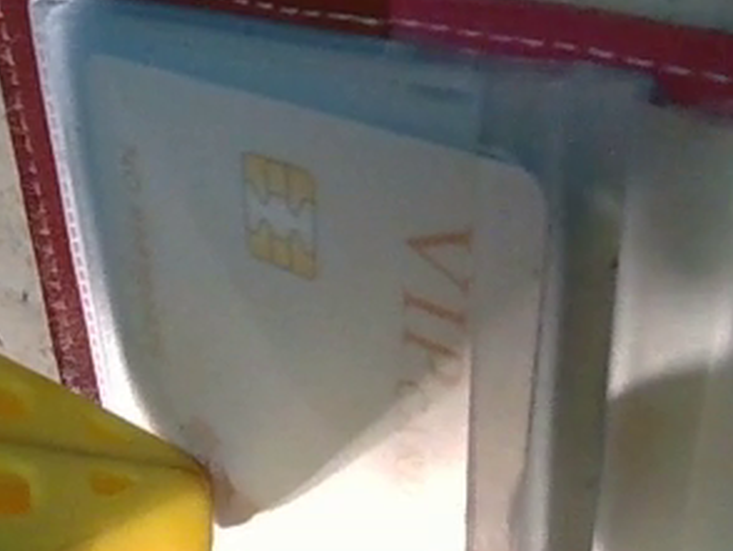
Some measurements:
measured depth of point (3, 479) ... 10.0 centimeters.
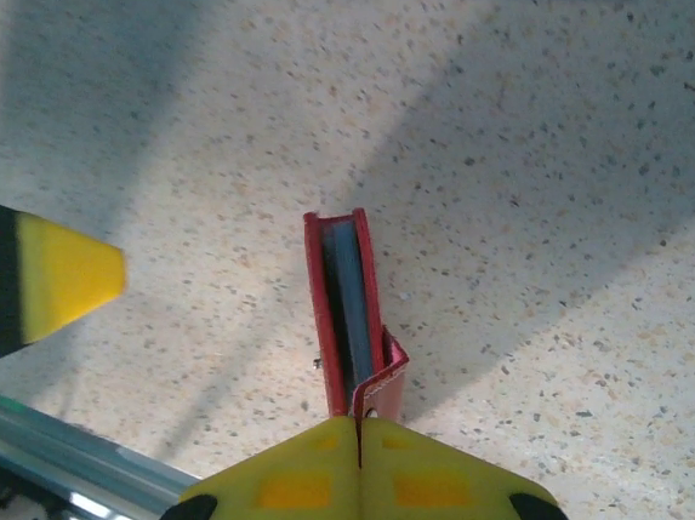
measured depth of point (485, 143) ... 18.9 centimeters.
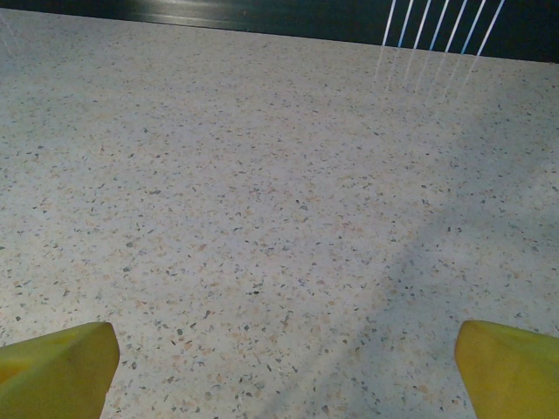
measured depth of point (336, 85) ... 33.9 centimeters.
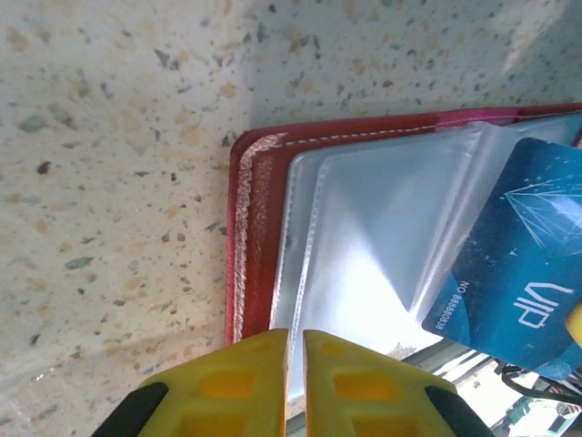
measured depth of point (189, 164) ... 6.8 centimeters.
